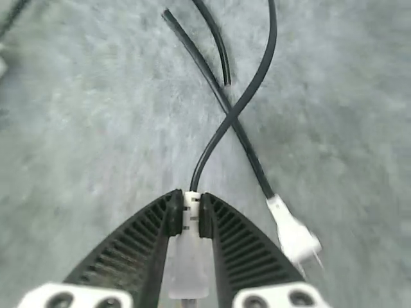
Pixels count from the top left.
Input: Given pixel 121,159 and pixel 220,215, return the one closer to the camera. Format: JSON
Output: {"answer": "pixel 220,215"}
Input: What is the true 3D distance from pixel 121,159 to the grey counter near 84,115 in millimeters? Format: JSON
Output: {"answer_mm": 37}
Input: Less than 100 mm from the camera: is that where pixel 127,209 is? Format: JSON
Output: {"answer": false}
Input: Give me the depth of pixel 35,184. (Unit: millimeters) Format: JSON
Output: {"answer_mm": 185}
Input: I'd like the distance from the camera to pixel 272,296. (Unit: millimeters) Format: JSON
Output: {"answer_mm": 74}
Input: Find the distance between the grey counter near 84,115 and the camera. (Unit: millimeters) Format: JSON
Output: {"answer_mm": 187}
